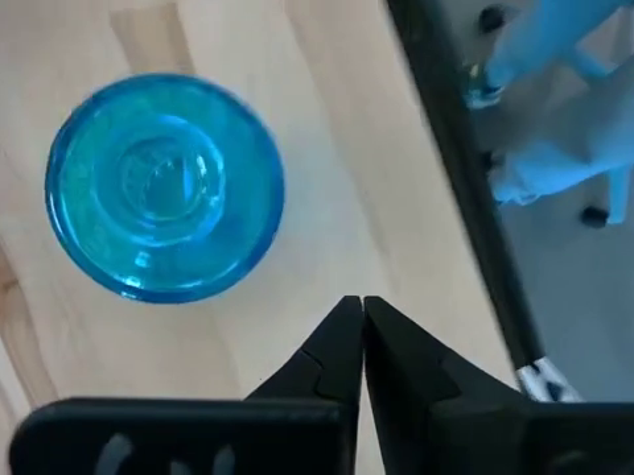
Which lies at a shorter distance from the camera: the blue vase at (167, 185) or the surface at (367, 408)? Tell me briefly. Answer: Pretty sure it's the blue vase at (167, 185).
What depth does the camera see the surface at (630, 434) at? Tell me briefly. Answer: Depth: 3.5 centimetres.
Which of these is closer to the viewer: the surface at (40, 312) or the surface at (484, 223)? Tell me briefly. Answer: That would be the surface at (40, 312).
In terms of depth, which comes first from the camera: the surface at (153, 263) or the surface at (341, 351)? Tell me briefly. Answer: I'd say the surface at (341, 351).
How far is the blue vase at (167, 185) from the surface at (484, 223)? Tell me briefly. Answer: Estimated: 18.0 centimetres.
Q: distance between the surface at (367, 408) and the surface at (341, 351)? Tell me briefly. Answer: Close to 17.4 centimetres.
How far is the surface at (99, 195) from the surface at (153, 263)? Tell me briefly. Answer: Around 2.5 centimetres, point to point.
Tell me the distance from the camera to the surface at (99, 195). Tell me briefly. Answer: The surface at (99, 195) sits about 12.8 centimetres away.
